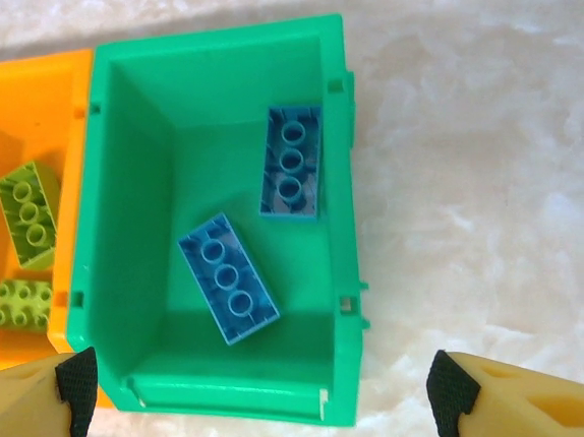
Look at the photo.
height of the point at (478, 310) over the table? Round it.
around 0 centimetres
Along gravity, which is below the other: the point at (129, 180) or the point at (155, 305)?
the point at (155, 305)
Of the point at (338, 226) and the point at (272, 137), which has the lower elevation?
the point at (272, 137)
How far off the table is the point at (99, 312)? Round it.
around 7 centimetres
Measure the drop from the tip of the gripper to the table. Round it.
around 14 centimetres
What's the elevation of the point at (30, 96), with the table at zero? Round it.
around 6 centimetres
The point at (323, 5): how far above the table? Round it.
around 0 centimetres
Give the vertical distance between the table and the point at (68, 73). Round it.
around 7 centimetres
